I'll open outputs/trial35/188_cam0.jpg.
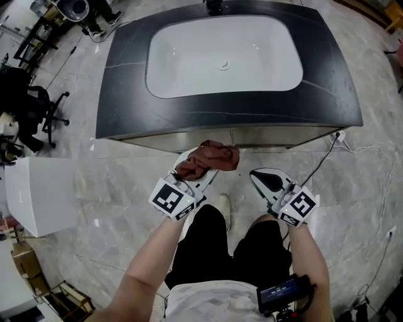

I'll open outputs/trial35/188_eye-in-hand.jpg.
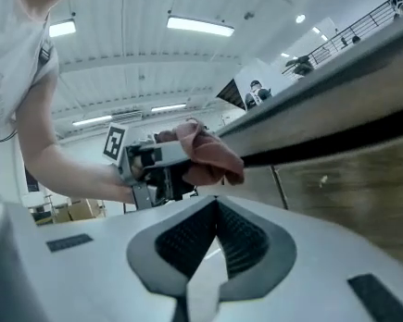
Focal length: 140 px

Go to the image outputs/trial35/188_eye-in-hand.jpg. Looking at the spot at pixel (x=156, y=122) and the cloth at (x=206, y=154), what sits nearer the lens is the cloth at (x=206, y=154).
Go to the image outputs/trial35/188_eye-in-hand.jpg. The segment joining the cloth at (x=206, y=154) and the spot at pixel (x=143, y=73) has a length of 3.6 metres.
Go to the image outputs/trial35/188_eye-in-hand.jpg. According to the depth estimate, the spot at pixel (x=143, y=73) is 2.8 metres from the camera.
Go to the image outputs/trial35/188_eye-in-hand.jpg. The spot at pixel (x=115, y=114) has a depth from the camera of 4.0 metres.
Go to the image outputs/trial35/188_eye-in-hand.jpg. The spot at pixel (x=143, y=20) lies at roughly 1.5 metres from the camera.
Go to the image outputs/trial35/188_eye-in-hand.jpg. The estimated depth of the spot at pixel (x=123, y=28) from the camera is 1.5 metres.
